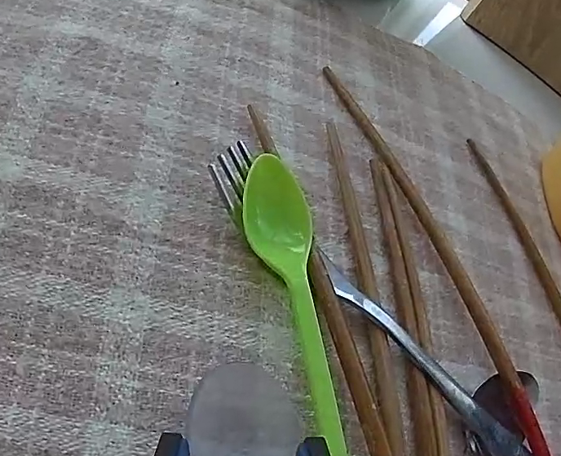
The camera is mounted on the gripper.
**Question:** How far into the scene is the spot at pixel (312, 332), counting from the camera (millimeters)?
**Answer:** It's roughly 150 mm from the lens.

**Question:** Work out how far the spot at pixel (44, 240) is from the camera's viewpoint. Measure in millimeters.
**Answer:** Its depth is about 137 mm.

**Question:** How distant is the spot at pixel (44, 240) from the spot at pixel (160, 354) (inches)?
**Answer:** About 1.9 in apart.

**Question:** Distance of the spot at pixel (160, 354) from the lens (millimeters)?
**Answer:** That's 136 mm.

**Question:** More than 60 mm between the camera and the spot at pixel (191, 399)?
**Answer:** yes

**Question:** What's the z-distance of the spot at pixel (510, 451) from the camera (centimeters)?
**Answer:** 17.3 cm.

